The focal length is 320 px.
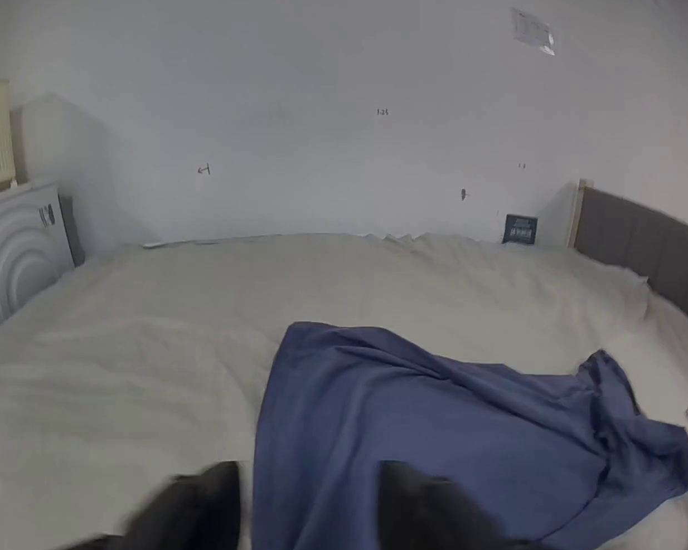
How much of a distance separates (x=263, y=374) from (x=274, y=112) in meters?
0.951

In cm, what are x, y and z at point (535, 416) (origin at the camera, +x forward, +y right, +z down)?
(33.1, 24.9, 16.5)

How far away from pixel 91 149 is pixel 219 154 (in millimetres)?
563

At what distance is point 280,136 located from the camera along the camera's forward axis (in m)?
1.057

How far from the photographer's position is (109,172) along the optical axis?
99.6cm

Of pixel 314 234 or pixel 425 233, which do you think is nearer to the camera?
pixel 314 234

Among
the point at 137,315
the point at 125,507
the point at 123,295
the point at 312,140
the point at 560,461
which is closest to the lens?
the point at 125,507

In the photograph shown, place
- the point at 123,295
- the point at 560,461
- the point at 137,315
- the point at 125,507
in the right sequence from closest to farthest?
the point at 125,507 < the point at 560,461 < the point at 137,315 < the point at 123,295

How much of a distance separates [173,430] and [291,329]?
0.243 metres

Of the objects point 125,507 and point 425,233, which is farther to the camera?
point 425,233

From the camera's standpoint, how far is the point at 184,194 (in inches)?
42.57

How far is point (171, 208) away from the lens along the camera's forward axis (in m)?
1.091

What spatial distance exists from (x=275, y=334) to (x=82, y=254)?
120.9cm

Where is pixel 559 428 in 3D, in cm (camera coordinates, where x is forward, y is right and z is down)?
(31.2, 27.9, 17.6)

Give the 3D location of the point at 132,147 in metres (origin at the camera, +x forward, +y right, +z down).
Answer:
(0.983, -0.775, -0.525)

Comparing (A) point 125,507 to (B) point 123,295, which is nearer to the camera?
(A) point 125,507

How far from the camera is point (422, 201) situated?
119.6cm

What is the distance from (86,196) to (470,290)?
1428 mm

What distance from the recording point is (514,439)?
0.302 meters

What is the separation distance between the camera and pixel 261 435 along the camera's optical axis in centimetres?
30.6

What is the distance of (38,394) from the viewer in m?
0.301

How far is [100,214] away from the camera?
1.049 meters

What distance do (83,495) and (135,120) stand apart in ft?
4.028
